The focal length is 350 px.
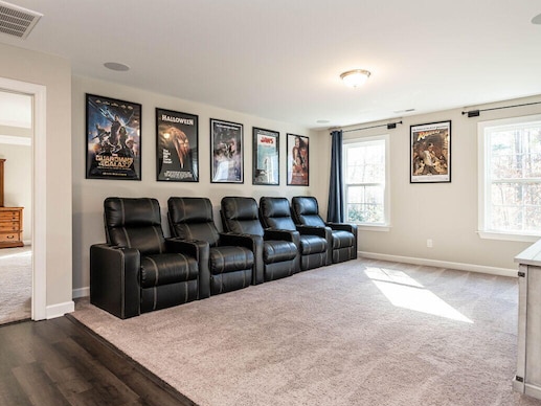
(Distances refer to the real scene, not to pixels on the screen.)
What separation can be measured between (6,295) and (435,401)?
4336 millimetres

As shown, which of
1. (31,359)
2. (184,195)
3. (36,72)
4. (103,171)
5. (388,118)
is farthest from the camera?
(388,118)

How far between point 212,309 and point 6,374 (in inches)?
63.1

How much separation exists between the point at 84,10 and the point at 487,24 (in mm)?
3022

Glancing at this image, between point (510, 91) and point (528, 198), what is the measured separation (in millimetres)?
1492

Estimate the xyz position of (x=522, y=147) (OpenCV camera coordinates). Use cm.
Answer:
(351, -78, 480)

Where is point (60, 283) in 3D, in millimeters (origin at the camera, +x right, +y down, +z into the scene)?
(-1960, 740, 3357)

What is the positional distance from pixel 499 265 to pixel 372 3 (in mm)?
4275

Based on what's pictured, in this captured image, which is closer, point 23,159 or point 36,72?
point 36,72

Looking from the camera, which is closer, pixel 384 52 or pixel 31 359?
pixel 31 359

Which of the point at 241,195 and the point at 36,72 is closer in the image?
the point at 36,72

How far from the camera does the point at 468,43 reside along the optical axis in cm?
296

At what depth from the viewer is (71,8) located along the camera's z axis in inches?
96.4

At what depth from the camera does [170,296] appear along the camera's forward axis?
3.46m

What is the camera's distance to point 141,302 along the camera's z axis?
3.28 metres

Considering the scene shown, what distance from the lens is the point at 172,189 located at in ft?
15.6

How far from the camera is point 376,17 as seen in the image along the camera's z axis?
2.54 metres

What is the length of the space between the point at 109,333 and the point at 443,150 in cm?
506

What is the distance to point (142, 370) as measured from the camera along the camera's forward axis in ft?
7.43

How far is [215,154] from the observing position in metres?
5.22

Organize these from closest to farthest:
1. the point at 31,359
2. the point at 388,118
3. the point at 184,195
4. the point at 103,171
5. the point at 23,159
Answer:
the point at 31,359
the point at 103,171
the point at 184,195
the point at 388,118
the point at 23,159

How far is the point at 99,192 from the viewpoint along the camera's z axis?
410 cm

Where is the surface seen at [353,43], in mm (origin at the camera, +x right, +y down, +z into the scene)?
(726, -1401, 2994)
